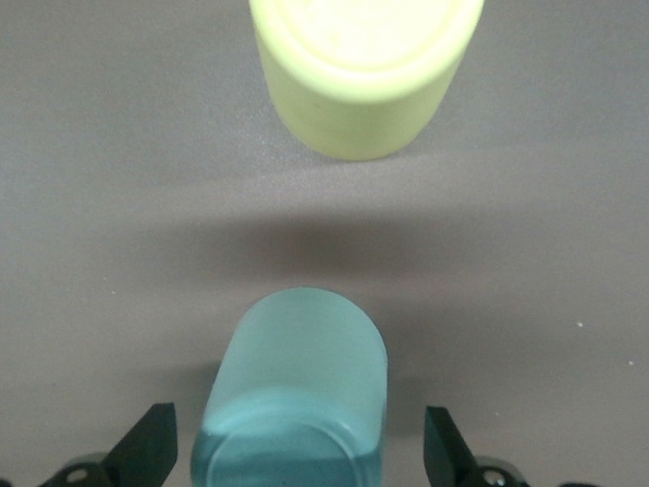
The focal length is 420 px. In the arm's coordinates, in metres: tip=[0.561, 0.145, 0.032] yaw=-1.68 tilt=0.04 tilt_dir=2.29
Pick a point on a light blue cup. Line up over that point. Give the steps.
Light blue cup: at (288, 451)
Spot straight below the gripper: (304, 416)
Error right in the image ≈ 0.000 m
Error up in the image ≈ 0.016 m, ignoring height (the point only appears below the landing spot because of the viewpoint)
Image right, in the arm's axes = (cos(yaw), sin(yaw)) = (cos(-1.68), sin(-1.68)) = (-0.109, -0.994)
Image up, in the arm's axes = (-sin(yaw), cos(yaw)) = (0.994, -0.109)
Move = error right × image right + error up × image up = 0.000 × (-0.109, -0.994) + 0.016 × (0.994, -0.109) = (0.016, -0.002) m
Target = tip + move = (0.561, 0.145) + (0.016, -0.002) = (0.577, 0.143) m
Length of the move = √(0.016² + (-0.002)²) = 0.016 m
Lined up to begin with (within 0.02 m)? 0.016 < 0.02, so yes
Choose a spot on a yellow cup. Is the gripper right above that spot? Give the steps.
Yellow cup: at (359, 71)
Spot straight below the gripper: (304, 416)
Error right in the image ≈ 0.020 m
Error up in the image ≈ 0.114 m
Image right, in the arm's axes = (cos(yaw), sin(yaw)) = (cos(-1.68), sin(-1.68)) = (-0.109, -0.994)
Image up, in the arm's axes = (-sin(yaw), cos(yaw)) = (0.994, -0.109)
Move = error right × image right + error up × image up = 0.020 × (-0.109, -0.994) + 0.114 × (0.994, -0.109) = (0.111, -0.032) m
Target = tip + move = (0.561, 0.145) + (0.111, -0.032) = (0.672, 0.113) m
Length of the move = √(0.111² + (-0.032)²) = 0.116 m
Lined up (within 0.02 m)? 0.116 ≥ 0.02, so no
